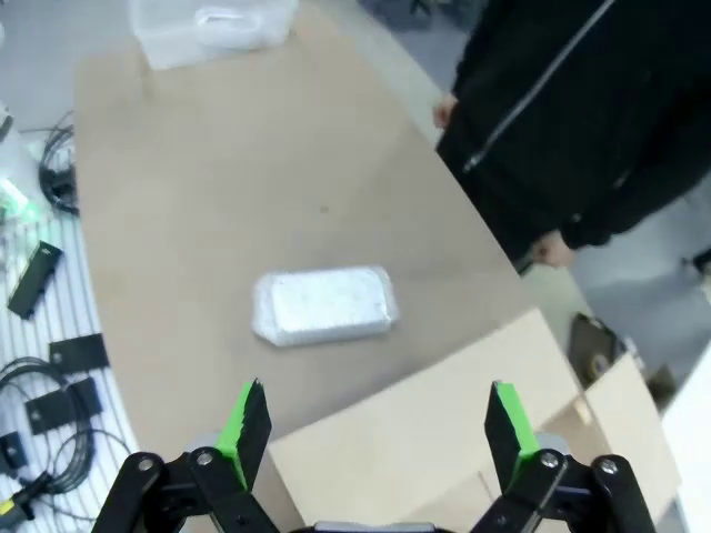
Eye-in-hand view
Query: Out of pixel (76,162) and pixel (511,371), which one is the farther away?
Result: pixel (76,162)
Query: Out of pixel (470,371) and pixel (161,138), which one is the farther away?
Result: pixel (161,138)
Query: Out of pixel (188,92) and pixel (40,429), which one is the farther away?
Result: pixel (188,92)
